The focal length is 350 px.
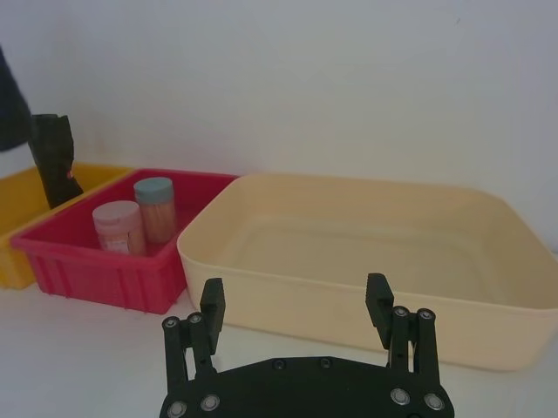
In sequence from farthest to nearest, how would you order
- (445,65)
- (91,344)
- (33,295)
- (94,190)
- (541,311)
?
(94,190) → (445,65) → (33,295) → (91,344) → (541,311)

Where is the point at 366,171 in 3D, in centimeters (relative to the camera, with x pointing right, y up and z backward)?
(12.8, 5.3, -50.4)

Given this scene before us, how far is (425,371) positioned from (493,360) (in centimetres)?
22.4

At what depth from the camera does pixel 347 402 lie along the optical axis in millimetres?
98

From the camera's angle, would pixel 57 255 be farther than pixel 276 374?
Yes

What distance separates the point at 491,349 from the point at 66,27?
26.08 inches

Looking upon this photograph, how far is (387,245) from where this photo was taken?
478mm

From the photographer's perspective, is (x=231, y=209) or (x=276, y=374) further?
(x=231, y=209)

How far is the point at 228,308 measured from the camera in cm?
32.6

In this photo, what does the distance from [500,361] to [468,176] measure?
0.27 meters

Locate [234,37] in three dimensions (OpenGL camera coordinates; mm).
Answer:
(-60, 231, -464)

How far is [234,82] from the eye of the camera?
0.49m

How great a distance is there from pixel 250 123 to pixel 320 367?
440 mm

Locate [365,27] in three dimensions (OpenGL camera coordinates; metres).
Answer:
(0.108, 0.227, -0.427)

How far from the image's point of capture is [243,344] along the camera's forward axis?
321mm

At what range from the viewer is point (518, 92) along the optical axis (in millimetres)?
422

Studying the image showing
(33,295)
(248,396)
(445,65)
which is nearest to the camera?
(248,396)

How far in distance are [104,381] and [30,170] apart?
1.368 ft

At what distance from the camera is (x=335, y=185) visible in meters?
0.51

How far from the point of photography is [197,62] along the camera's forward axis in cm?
48.7

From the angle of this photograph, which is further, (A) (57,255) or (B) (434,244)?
(B) (434,244)

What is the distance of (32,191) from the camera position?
0.55 m

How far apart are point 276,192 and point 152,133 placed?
22.2cm
